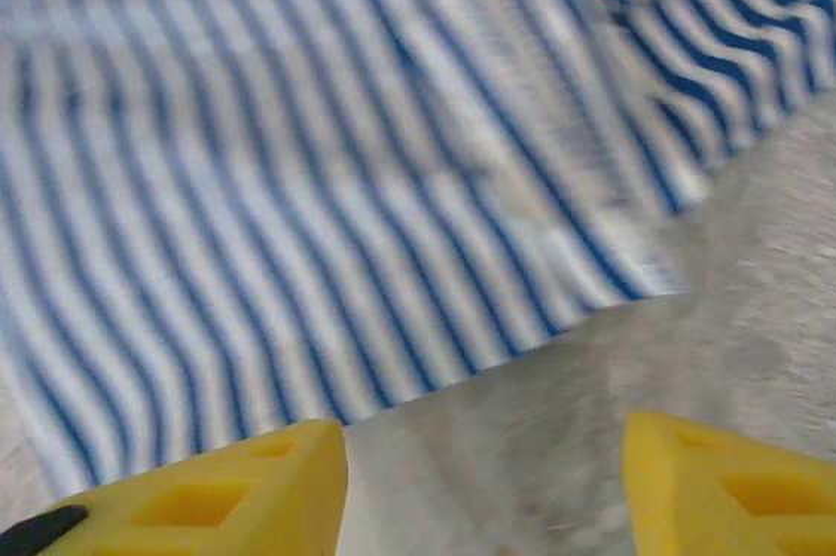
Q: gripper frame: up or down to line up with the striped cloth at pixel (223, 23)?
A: up
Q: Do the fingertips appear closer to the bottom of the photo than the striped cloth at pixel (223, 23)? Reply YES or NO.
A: YES
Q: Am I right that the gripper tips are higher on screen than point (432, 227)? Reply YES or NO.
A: NO
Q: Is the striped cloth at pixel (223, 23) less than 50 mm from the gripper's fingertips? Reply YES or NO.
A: NO
